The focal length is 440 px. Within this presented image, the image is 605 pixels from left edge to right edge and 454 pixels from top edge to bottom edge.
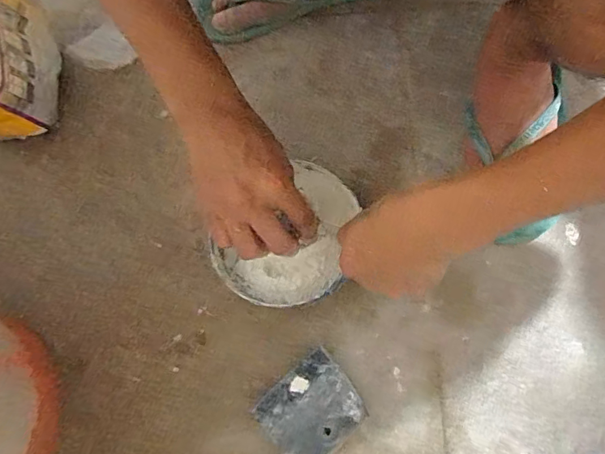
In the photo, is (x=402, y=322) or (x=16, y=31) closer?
(x=402, y=322)

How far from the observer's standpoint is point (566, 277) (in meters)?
0.394

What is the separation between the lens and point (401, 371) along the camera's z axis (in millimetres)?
401

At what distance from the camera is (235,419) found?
16.67 inches

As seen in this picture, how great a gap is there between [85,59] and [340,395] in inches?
18.63

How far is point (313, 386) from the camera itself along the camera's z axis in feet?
1.312

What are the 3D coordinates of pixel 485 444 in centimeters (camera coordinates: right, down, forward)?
(16.1, 18.7, 36.9)

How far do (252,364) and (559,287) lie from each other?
0.303 meters

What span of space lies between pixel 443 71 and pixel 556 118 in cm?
14.3

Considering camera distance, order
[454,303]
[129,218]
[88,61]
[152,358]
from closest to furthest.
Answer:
[454,303], [152,358], [129,218], [88,61]

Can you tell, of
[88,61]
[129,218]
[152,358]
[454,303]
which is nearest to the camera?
[454,303]

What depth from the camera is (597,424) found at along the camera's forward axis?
0.360 m

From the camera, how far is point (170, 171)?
51.2 cm

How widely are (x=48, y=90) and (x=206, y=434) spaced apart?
15.97 inches

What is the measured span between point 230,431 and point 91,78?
417mm

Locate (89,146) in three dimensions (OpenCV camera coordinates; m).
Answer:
(-0.228, -0.093, 0.532)

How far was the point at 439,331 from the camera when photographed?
1.323ft

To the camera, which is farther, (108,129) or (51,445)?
(108,129)

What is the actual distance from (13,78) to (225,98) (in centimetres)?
26.2

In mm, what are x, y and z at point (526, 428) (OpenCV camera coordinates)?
(199, 177, 368)

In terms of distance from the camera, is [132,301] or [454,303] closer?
[454,303]

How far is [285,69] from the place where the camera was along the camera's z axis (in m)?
0.518

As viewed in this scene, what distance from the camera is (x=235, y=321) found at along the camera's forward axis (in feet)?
1.470
